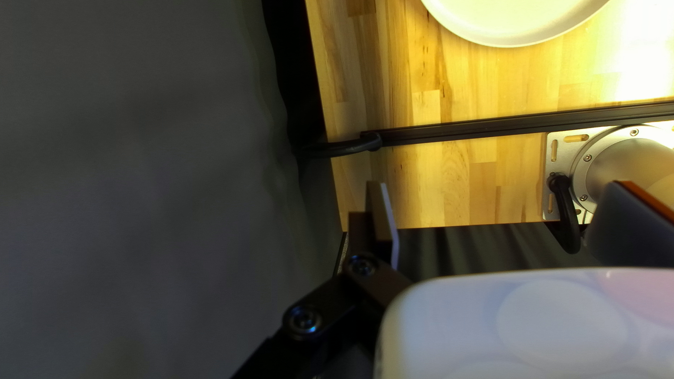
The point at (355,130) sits 51 centimeters from the camera.
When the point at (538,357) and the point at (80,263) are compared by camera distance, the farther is the point at (80,263).
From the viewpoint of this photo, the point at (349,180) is 55 centimeters away.
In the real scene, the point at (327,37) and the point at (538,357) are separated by 47 centimeters, point to point.
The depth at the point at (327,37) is 47 centimeters.
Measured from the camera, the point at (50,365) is 23 centimeters away.
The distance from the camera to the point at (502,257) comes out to 56 centimeters.
